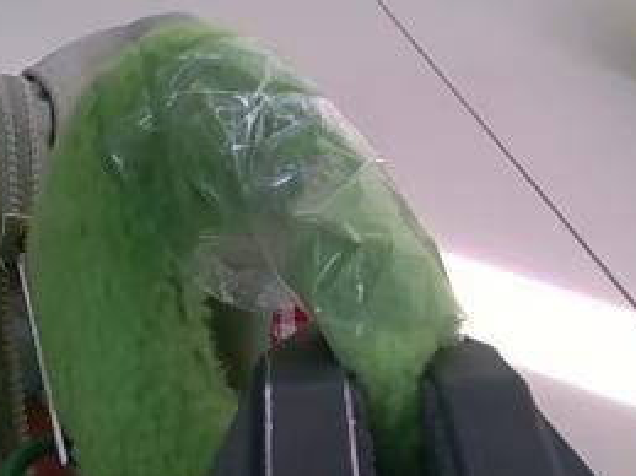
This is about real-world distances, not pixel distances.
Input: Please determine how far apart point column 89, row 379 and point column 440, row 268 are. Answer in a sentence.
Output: I get 3.9 cm.
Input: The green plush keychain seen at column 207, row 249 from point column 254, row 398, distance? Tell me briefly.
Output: Approximately 2.3 cm.
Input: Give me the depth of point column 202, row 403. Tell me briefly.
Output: 9.7 cm.
